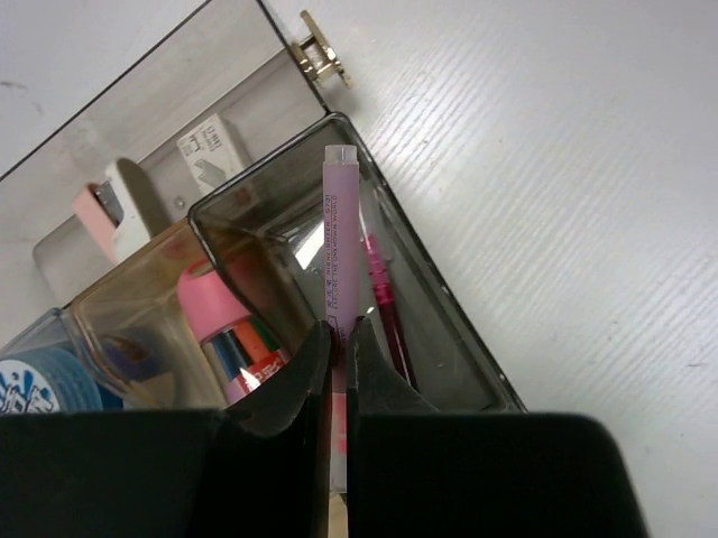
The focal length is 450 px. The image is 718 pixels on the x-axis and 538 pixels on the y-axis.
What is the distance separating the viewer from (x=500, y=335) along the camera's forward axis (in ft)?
0.737

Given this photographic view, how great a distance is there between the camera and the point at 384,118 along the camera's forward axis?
0.778 ft

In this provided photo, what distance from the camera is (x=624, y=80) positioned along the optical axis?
8.27 inches

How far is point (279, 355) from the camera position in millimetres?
214

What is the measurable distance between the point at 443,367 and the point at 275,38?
0.671 ft

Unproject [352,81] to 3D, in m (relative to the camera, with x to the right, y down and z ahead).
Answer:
(-0.005, -0.104, 0.241)

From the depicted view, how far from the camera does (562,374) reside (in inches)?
8.60

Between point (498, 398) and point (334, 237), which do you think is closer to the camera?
point (334, 237)

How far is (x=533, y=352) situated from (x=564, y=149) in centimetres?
10.2

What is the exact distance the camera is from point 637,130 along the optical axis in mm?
209

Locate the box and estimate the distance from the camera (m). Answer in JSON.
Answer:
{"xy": [449, 325], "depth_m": 0.230}

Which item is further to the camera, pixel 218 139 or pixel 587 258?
pixel 218 139

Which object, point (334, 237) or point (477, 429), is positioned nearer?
point (477, 429)

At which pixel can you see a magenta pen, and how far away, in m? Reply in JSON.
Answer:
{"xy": [379, 291], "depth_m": 0.231}

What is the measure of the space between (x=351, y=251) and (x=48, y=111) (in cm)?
27.3

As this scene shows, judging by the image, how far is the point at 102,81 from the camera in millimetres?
278

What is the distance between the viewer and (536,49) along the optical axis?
21.9cm

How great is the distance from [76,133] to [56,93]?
0.032 metres

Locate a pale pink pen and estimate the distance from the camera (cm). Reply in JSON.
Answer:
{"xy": [340, 224], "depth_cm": 13.3}

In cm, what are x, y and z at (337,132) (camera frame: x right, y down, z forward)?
(-1.0, -5.8, 18.5)
